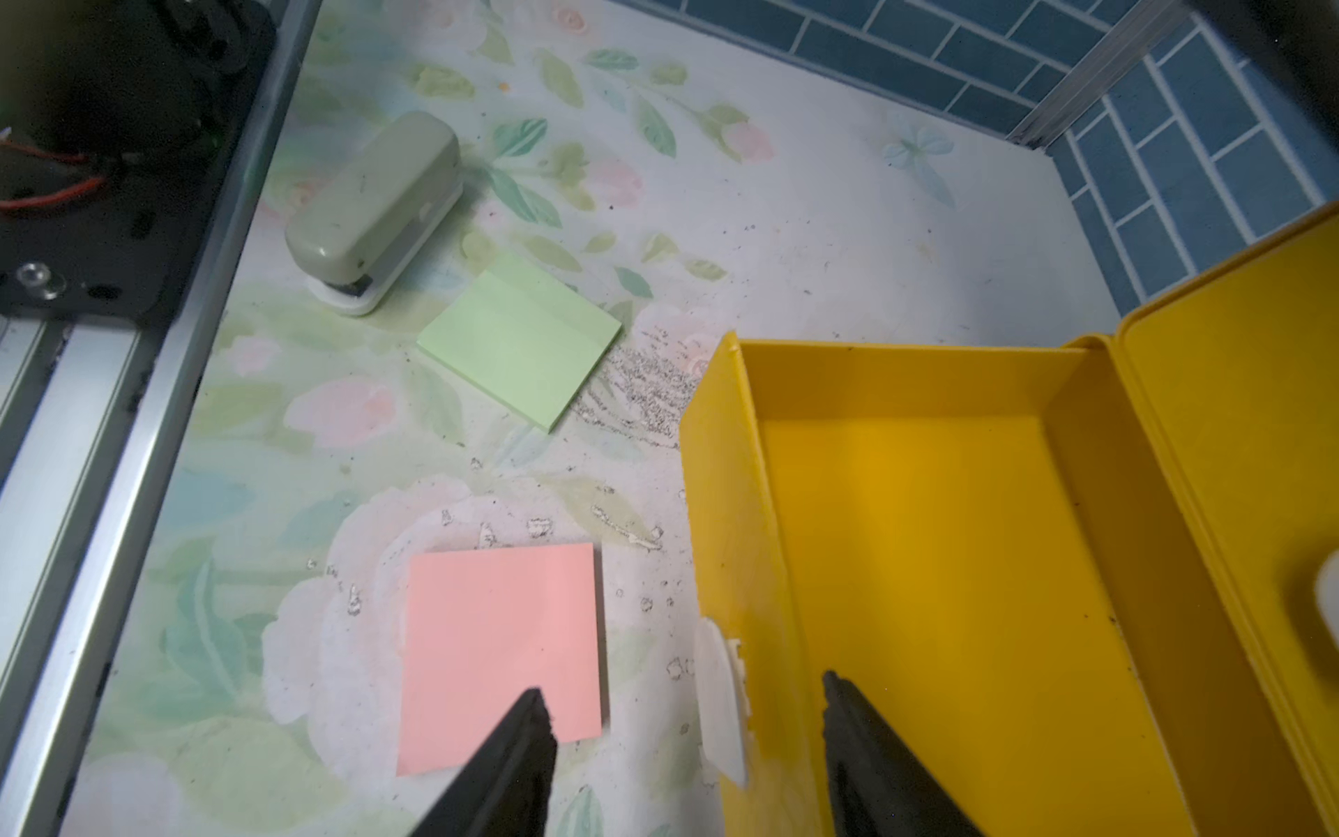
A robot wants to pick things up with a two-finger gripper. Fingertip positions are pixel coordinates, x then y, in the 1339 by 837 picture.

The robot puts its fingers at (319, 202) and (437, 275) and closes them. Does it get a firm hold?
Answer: Yes

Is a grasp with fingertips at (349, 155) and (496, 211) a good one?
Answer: Yes

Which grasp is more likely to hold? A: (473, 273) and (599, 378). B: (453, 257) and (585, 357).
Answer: A

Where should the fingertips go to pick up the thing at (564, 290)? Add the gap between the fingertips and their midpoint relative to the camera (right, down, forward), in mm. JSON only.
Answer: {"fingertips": [[456, 289], [593, 389]], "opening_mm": 90, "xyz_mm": [-83, -48, 260]}

